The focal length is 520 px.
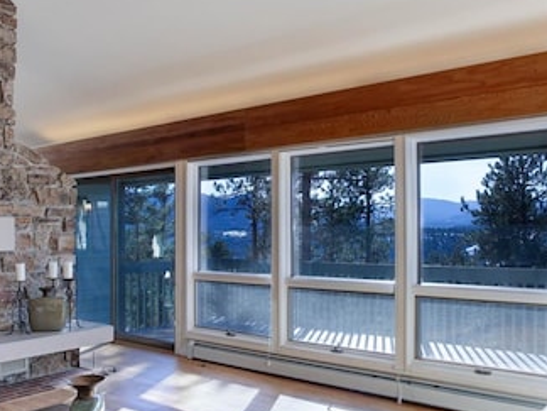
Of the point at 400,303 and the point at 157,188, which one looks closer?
the point at 400,303

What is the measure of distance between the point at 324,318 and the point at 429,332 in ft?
3.19

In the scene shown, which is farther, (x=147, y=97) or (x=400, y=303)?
(x=147, y=97)

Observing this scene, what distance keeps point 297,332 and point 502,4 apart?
306 centimetres

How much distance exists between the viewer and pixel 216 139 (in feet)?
16.9

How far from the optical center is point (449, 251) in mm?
3911

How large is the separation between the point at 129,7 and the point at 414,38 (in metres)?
2.24

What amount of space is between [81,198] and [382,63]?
14.1 ft

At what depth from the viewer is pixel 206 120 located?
5.25 meters

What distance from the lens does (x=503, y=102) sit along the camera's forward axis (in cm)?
348

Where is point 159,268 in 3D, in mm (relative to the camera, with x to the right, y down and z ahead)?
(-1269, 713, 6000)

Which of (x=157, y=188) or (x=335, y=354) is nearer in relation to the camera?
(x=335, y=354)

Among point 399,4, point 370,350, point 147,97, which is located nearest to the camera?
point 399,4

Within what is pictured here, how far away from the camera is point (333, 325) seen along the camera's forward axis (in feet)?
14.8

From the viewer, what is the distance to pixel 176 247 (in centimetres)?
564

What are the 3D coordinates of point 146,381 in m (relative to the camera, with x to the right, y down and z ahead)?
(-1.09, 1.52, 4.55)

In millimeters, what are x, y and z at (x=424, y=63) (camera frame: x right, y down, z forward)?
(1143, -1060, 3914)

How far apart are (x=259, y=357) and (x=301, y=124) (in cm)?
216

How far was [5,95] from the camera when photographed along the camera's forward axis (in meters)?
4.87

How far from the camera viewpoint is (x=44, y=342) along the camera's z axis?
4493mm

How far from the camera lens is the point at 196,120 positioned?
534 centimetres

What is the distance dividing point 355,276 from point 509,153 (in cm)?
157

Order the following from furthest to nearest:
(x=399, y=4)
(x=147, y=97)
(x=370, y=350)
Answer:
(x=147, y=97)
(x=370, y=350)
(x=399, y=4)
